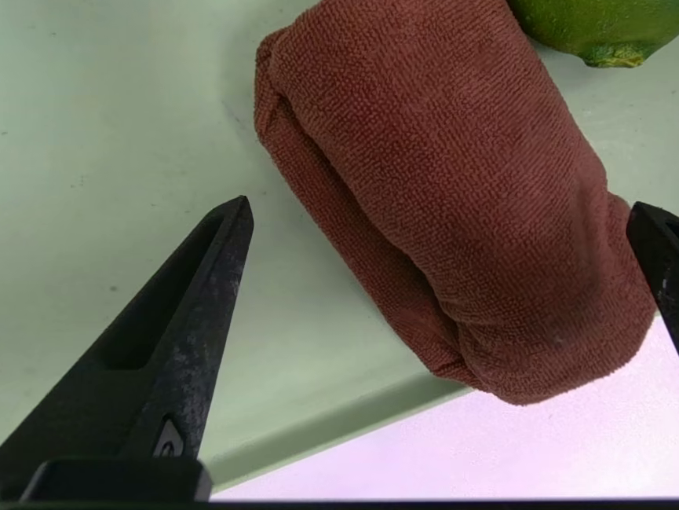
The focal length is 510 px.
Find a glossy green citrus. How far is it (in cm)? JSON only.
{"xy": [604, 0], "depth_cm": 12.4}
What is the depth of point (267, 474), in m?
0.209
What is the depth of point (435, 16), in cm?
11.8
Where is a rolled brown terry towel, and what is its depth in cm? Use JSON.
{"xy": [439, 211], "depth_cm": 12.5}
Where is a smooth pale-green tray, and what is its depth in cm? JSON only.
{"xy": [54, 101], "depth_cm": 17.3}
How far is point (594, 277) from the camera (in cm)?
13.1
